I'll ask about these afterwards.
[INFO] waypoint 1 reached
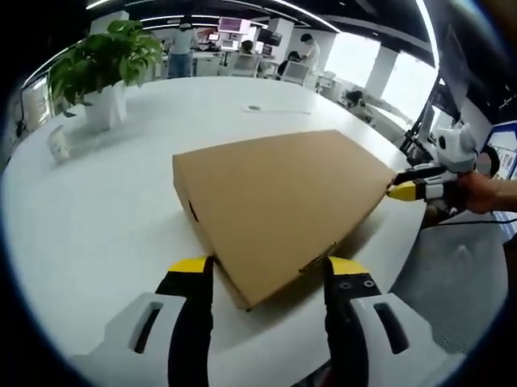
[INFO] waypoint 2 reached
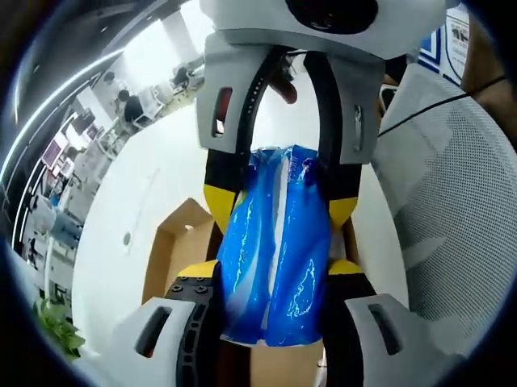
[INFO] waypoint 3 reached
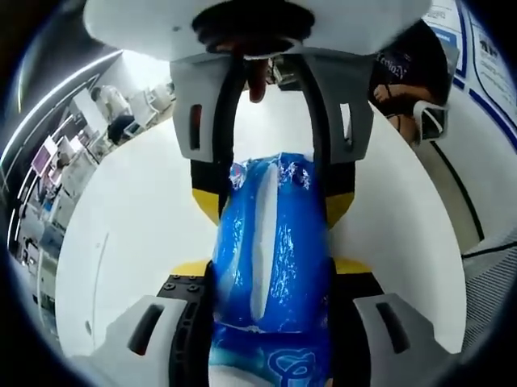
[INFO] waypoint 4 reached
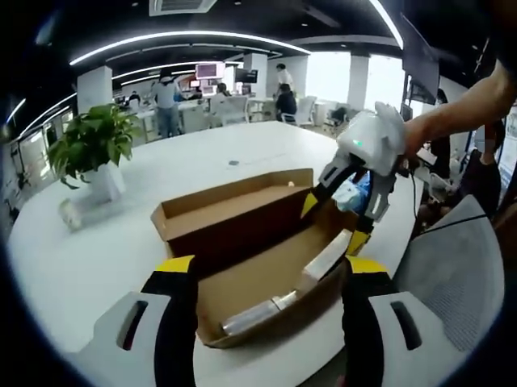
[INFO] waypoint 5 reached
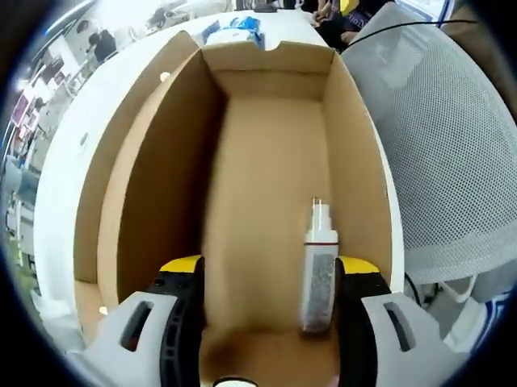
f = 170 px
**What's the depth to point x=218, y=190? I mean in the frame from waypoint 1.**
Close to 0.137 metres.

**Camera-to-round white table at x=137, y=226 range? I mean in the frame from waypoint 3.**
Roughly 0.218 metres.

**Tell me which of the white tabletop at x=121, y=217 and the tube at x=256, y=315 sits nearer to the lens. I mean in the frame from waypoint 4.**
The tube.

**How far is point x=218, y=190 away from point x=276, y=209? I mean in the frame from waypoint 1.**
Somewhere around 0.050 metres.

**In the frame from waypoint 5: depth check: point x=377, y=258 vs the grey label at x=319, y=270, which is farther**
Farther: the grey label at x=319, y=270

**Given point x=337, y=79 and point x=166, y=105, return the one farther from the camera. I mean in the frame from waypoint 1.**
I'd go with point x=337, y=79.

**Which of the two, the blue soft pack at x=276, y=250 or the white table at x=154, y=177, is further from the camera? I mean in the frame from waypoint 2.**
The white table is farther.

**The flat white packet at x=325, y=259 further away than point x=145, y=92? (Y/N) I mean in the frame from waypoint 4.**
N

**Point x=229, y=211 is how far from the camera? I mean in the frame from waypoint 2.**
0.106 metres from the camera.

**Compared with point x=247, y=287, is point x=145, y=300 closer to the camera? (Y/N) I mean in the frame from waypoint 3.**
Y

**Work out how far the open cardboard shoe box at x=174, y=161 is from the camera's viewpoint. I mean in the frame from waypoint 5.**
Roughly 0.131 metres.

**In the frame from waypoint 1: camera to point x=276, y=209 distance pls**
The depth is 0.137 metres.

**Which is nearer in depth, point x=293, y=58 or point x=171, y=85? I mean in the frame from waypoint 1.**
Point x=171, y=85.

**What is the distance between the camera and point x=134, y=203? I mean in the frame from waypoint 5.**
About 0.086 metres from the camera.

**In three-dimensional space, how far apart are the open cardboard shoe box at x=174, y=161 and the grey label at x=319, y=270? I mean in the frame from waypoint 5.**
Around 0.150 metres, point to point.

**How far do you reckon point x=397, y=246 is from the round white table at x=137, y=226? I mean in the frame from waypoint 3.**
About 0.348 metres apart.

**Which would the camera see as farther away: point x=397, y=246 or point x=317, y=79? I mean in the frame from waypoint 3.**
Point x=397, y=246 is further.

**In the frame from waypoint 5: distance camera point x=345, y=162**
I'd say 0.135 metres.

